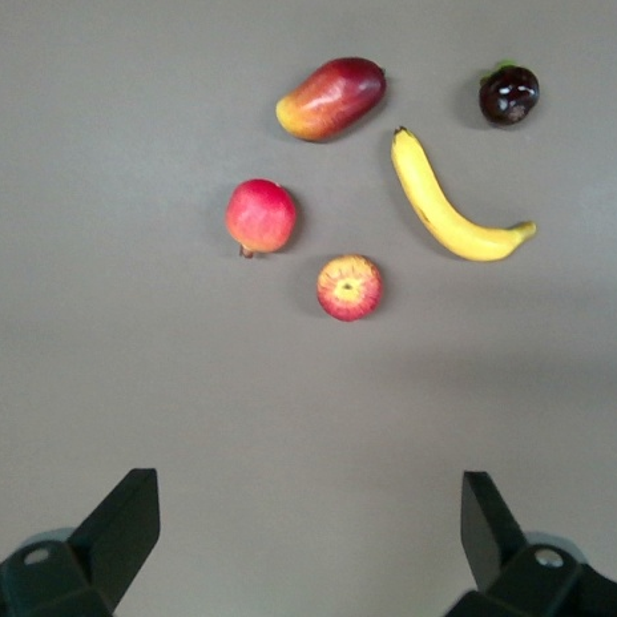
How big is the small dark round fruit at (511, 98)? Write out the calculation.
Actual size ≈ 5.6 cm
Edges: (494, 73), (525, 118)
Size in the image = √((525 - 494)² + (118 - 73)²) = 55 px
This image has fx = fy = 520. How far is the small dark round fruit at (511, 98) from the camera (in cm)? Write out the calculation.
Depth = focal length × actual size / size in the image = 520 × 5.6 / 55 = 52.9 cm
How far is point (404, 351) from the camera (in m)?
0.626
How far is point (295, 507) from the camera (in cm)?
66.7
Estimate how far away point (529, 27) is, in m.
0.562
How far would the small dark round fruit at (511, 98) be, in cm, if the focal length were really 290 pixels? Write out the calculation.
Depth = focal length × actual size / size in the image = 290 × 5.6 / 55 = 29.5 cm
